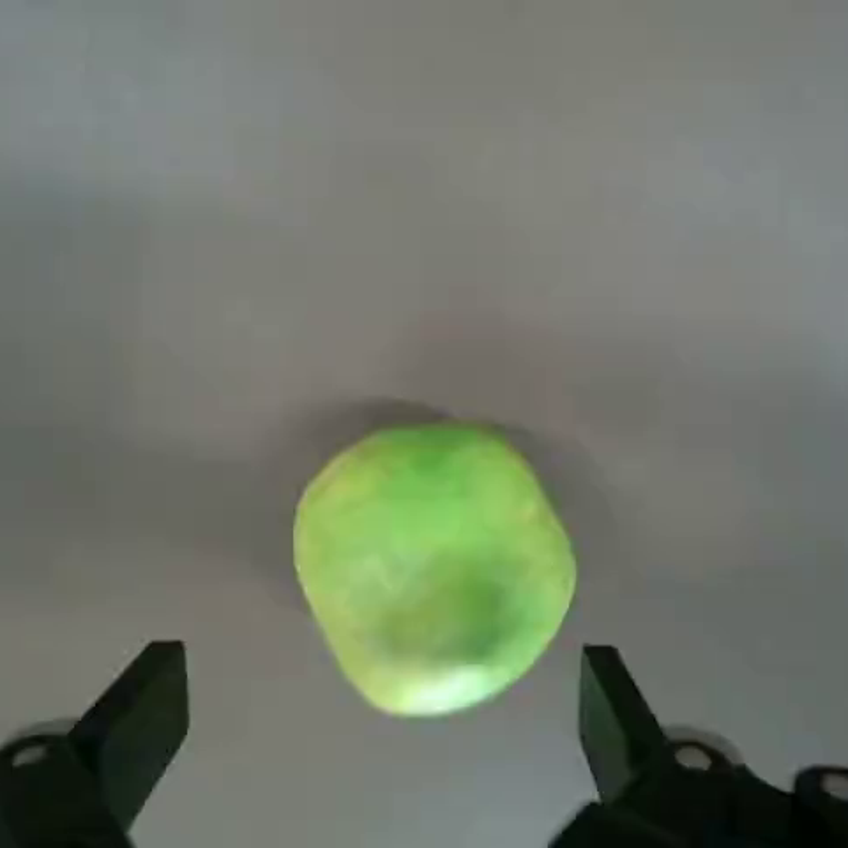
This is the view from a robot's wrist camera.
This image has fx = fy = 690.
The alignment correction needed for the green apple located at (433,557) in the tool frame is 10 millimetres to the right and 17 millimetres up.
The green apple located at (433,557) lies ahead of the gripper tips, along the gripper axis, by 21 millimetres.
